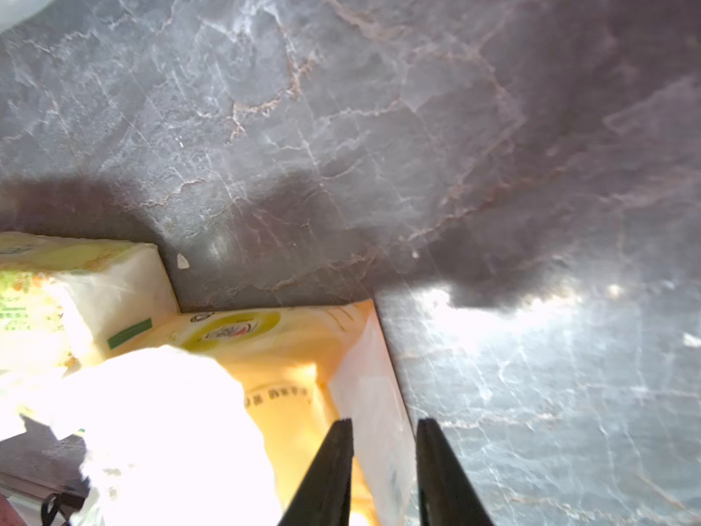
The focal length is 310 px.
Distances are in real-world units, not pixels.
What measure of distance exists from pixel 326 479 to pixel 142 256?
14.8 cm

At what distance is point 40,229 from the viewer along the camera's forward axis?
0.215 meters

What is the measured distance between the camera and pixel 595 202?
3.53 inches

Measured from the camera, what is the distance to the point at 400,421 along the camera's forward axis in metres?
0.139

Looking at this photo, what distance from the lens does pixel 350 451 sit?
86 millimetres

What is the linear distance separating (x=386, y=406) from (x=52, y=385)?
147 millimetres

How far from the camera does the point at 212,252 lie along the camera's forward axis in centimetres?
16.3

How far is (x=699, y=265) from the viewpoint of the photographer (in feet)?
0.276

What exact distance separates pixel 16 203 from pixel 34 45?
0.102 m

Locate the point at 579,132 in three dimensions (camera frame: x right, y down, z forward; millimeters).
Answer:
(68, -36, 85)

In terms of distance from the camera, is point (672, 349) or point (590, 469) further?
point (590, 469)

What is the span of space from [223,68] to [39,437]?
0.448 meters

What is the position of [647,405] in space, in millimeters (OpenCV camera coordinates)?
(110, 49, 104)

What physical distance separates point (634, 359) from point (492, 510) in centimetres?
10.4

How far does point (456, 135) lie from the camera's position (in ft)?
0.325

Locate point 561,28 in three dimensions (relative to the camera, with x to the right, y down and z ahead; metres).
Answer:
(0.058, -0.060, 0.079)

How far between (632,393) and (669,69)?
3.94 inches

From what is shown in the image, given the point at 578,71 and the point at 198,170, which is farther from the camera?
the point at 198,170

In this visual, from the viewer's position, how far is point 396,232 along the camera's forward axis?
12.0 cm

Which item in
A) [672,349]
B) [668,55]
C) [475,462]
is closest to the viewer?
[668,55]

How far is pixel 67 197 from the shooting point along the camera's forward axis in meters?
0.192

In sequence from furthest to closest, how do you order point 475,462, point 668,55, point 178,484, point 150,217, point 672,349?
point 150,217 > point 475,462 > point 178,484 > point 672,349 > point 668,55

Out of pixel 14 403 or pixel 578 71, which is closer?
pixel 578 71
